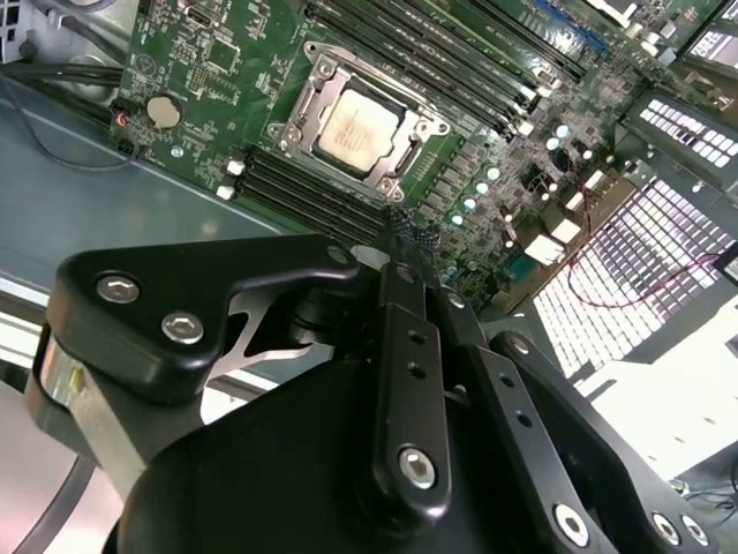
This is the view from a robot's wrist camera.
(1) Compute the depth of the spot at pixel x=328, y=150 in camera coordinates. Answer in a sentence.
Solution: The spot at pixel x=328, y=150 has a depth from the camera of 29.9 cm.
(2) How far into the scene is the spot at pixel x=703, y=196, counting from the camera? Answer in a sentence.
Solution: Seen from the camera, the spot at pixel x=703, y=196 lies at a depth of 23.6 cm.
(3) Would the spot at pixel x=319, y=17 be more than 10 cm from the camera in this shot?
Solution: Yes.
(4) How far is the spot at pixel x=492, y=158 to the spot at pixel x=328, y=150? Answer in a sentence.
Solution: As the crow flies, the spot at pixel x=492, y=158 to the spot at pixel x=328, y=150 is 11.1 cm.
